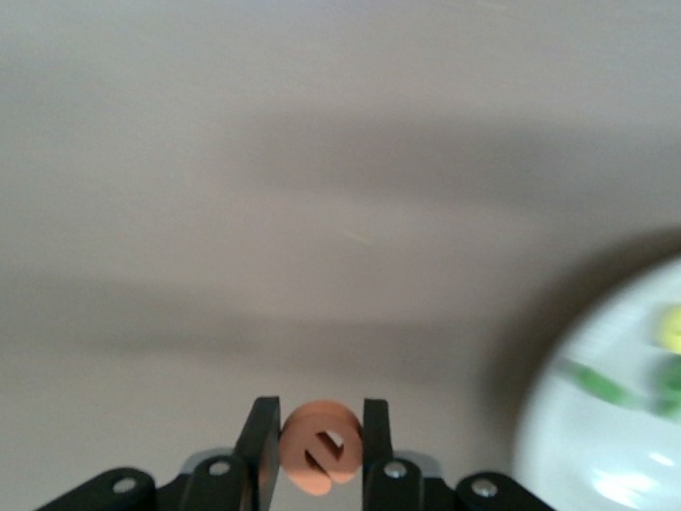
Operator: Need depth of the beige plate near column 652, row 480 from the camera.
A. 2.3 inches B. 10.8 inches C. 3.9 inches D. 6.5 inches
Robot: B.
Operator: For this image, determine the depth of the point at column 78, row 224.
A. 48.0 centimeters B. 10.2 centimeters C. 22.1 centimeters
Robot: C.
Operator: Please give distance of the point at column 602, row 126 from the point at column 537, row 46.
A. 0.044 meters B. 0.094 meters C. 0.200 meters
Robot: A.
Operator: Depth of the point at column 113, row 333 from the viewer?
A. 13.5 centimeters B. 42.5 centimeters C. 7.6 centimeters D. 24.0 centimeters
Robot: D.
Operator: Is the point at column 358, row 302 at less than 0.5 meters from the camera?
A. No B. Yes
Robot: B.
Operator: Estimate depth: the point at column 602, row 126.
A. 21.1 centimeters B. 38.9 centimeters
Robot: A.
